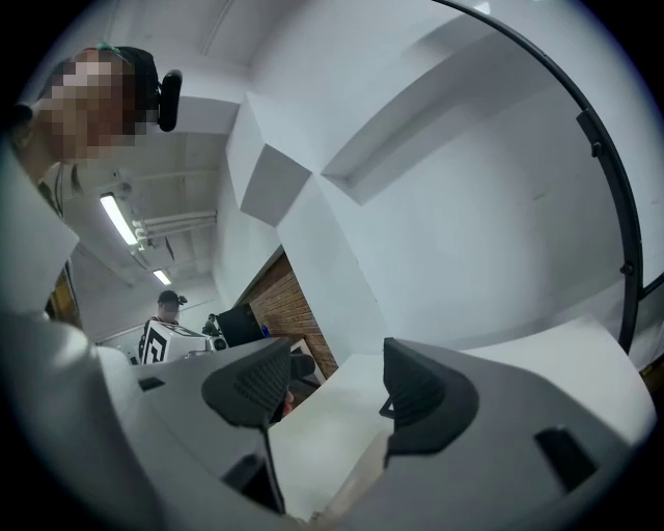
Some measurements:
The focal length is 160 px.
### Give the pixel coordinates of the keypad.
I don't see the keypad anywhere in the frame.

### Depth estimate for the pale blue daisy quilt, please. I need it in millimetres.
I'd need a view that shows the pale blue daisy quilt, and this one doesn't.

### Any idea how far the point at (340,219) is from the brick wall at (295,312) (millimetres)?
approx 973 mm

